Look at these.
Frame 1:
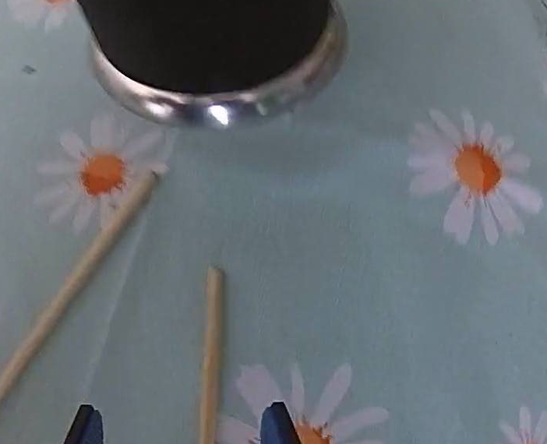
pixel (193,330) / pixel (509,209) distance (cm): 14
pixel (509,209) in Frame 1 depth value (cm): 18
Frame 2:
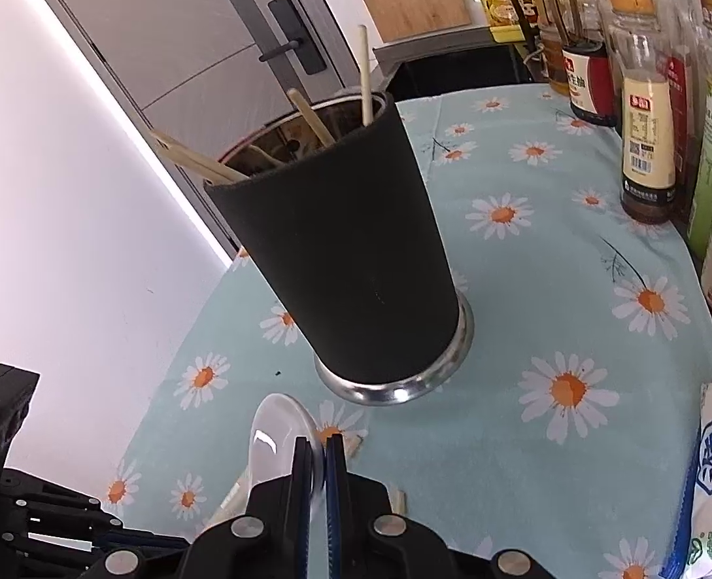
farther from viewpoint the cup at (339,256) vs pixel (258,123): pixel (258,123)
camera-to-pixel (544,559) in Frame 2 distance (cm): 15
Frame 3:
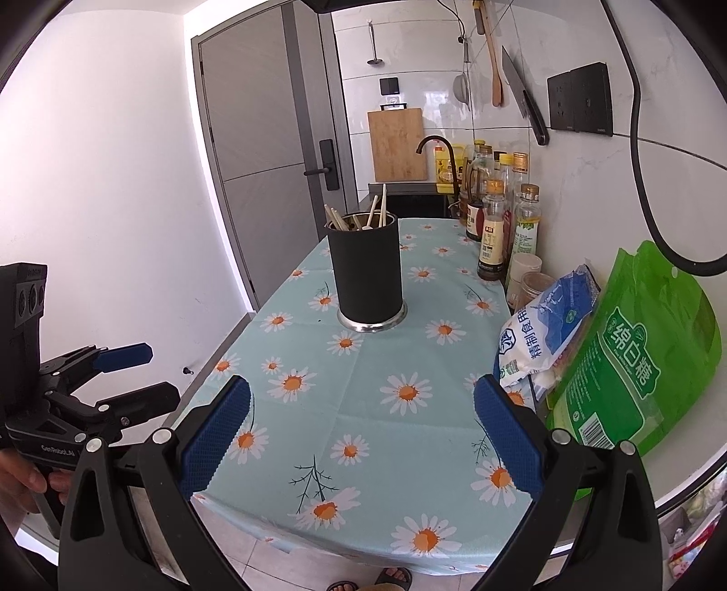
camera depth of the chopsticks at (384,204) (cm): 42
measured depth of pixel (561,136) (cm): 28
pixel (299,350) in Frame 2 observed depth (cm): 31
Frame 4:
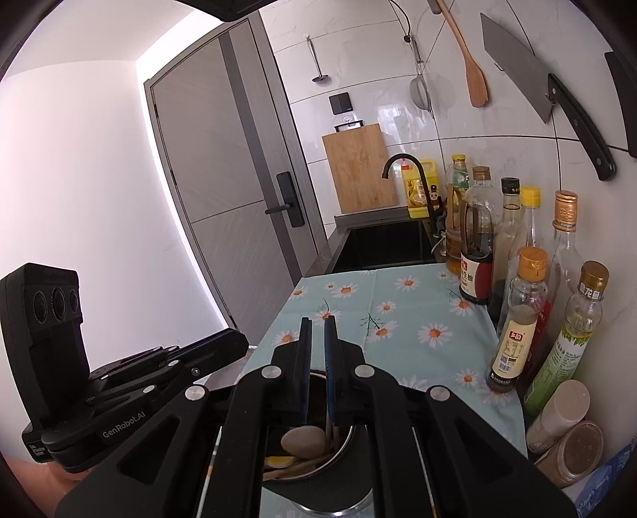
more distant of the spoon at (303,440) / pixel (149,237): pixel (149,237)
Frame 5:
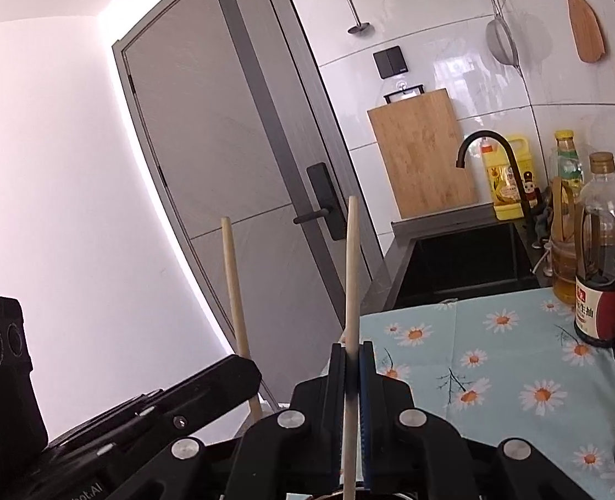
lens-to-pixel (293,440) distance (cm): 7
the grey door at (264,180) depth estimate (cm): 125
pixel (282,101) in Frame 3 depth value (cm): 115
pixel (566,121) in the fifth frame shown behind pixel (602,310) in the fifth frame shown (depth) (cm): 20
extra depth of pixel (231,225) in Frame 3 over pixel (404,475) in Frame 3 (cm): 142
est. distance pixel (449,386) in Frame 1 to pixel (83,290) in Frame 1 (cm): 14
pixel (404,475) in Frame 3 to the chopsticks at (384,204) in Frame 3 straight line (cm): 37
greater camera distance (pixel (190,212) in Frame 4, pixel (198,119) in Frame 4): pixel (190,212) in Frame 4
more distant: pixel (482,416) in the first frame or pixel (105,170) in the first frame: pixel (105,170) in the first frame
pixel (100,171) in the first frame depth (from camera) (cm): 19
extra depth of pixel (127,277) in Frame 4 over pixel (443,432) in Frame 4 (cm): 102
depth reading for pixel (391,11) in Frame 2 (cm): 90
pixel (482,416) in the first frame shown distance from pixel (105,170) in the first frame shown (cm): 17
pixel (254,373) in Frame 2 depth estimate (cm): 31
